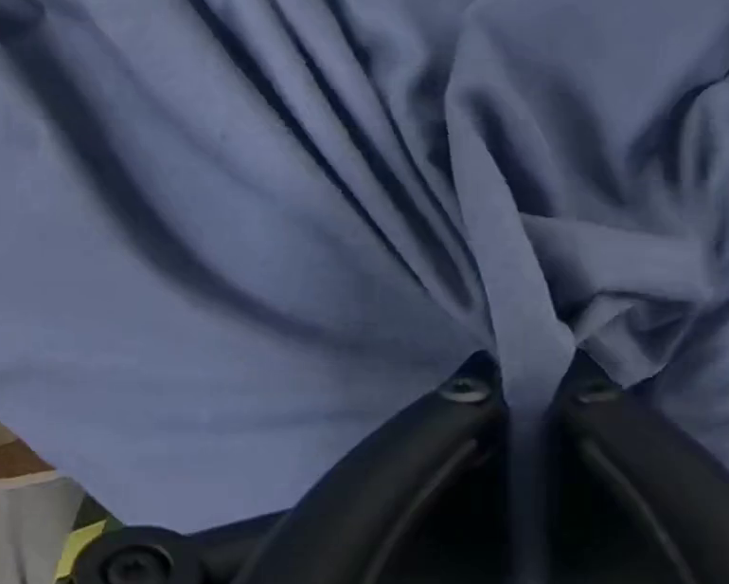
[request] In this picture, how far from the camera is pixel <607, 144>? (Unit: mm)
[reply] 132 mm.
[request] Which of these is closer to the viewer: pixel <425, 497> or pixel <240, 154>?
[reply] Pixel <425, 497>.
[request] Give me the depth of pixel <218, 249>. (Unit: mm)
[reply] 159 mm.
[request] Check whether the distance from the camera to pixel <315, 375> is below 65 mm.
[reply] No.
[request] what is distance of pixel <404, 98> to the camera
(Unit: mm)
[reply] 143 mm.
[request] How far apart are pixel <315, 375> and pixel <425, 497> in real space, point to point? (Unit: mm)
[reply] 76 mm.
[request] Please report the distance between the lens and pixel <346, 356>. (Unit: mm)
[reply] 147 mm.
